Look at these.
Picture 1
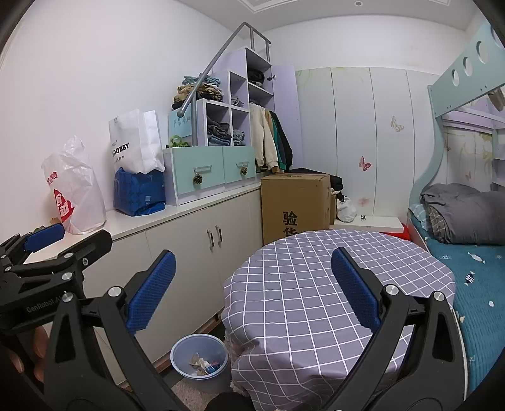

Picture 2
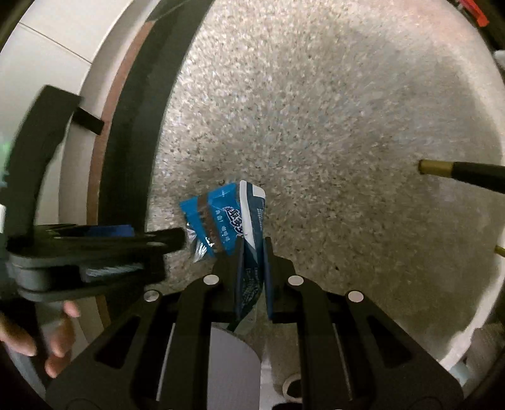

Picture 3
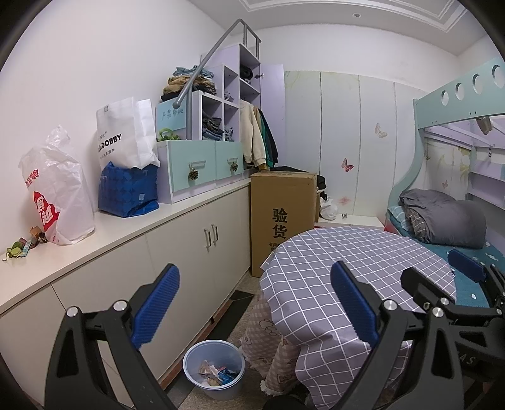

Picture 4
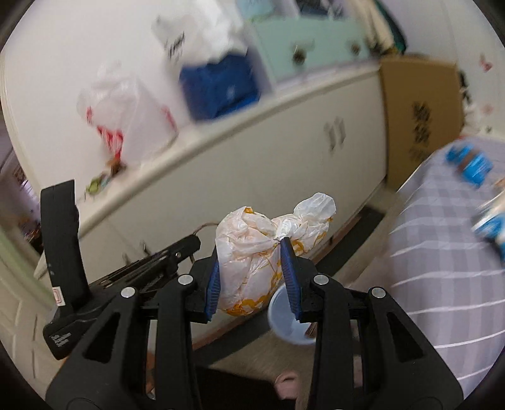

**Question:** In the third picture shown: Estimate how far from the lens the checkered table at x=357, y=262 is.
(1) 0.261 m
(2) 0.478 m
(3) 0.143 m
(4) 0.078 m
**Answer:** (2) 0.478 m

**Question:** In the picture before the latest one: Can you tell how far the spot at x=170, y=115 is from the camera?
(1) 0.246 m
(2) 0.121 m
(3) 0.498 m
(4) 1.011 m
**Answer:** (4) 1.011 m

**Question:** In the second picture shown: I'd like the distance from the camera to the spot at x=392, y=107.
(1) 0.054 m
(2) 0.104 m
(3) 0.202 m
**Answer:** (3) 0.202 m

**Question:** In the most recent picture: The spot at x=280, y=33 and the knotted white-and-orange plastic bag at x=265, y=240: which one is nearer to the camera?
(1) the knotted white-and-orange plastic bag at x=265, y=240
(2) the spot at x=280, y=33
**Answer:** (1) the knotted white-and-orange plastic bag at x=265, y=240

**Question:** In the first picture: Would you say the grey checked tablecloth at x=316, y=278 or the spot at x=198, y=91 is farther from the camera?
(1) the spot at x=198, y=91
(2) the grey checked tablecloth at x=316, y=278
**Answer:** (1) the spot at x=198, y=91

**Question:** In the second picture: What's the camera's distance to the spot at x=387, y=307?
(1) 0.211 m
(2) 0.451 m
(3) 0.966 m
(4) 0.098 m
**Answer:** (1) 0.211 m

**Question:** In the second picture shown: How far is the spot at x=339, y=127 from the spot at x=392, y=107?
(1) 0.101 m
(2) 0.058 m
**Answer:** (1) 0.101 m

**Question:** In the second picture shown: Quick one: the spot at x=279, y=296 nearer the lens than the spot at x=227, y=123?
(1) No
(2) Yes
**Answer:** (2) Yes

